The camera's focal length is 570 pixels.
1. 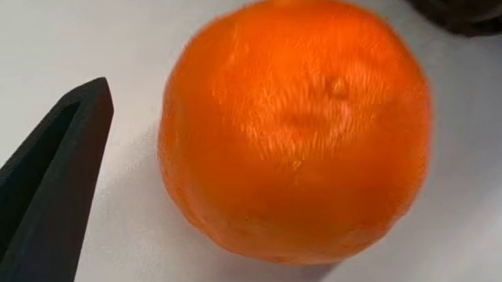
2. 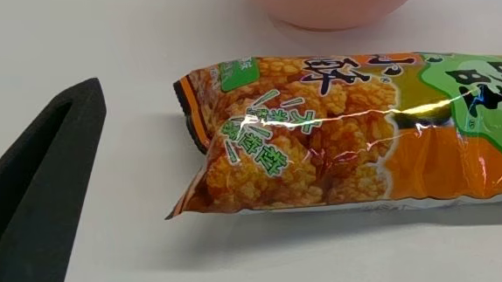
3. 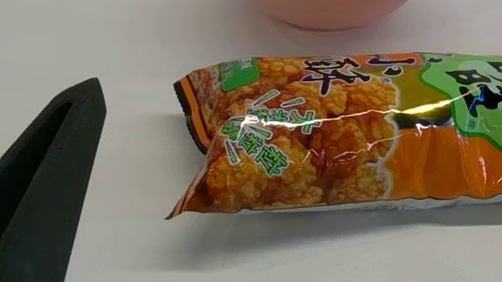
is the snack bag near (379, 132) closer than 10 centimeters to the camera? no
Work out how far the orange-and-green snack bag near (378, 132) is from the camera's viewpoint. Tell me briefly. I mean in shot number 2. About 23.0 centimeters.
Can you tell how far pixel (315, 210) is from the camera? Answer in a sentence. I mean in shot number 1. I'd estimate 13.3 centimeters.
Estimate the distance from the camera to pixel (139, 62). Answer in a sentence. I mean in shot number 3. It's 34.7 centimeters away.
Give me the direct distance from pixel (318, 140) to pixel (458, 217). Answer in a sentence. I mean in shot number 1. That's roughly 9.8 centimeters.
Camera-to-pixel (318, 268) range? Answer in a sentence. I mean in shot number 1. Its depth is about 19.0 centimeters.
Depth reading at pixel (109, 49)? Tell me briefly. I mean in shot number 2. Close to 35.7 centimeters.
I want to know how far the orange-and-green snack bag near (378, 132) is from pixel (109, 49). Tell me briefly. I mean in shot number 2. Roughly 19.8 centimeters in a straight line.
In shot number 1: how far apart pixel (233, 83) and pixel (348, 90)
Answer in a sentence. The distance is about 2.7 centimeters.
